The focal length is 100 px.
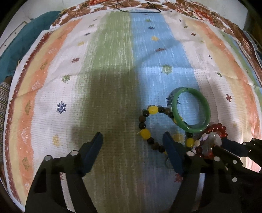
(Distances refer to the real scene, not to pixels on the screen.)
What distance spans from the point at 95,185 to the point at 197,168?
0.126m

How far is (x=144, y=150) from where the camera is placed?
124 millimetres

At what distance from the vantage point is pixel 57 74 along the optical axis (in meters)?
0.169

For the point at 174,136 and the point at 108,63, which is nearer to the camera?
the point at 174,136

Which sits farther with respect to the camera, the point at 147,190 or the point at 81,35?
the point at 81,35

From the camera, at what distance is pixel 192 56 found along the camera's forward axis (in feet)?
0.577

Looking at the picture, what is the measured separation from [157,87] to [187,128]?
0.078 meters

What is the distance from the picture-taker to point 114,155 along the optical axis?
121mm

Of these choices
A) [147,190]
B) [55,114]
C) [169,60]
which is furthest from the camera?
[169,60]

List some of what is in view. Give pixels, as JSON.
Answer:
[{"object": "yellow bead bracelet", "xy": [146, 130]}]

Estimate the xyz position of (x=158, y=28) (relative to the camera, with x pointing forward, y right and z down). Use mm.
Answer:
(220, 76, -234)

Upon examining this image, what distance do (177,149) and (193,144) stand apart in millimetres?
64

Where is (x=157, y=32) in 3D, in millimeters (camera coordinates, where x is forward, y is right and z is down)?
(212, 66, -207)

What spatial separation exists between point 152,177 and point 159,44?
256 mm

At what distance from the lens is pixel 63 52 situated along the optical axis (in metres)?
0.196

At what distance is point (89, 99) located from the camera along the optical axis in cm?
14.9

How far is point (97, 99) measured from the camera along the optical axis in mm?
149

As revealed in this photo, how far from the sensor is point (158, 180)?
0.108 m
